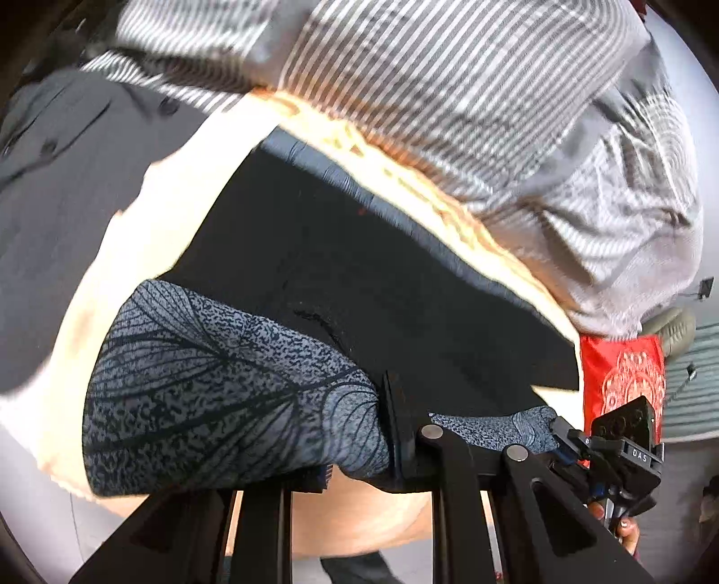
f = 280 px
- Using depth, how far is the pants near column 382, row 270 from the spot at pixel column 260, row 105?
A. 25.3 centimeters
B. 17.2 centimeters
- A
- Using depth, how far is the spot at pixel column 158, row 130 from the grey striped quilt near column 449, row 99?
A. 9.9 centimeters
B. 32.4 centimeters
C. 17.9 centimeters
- B
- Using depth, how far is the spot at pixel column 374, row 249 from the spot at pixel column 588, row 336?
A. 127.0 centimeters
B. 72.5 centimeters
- B
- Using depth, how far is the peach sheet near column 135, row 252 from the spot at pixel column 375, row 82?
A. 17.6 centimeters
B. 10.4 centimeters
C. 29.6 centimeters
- C
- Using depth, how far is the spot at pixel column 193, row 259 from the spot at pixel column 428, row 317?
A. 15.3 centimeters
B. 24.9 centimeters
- B
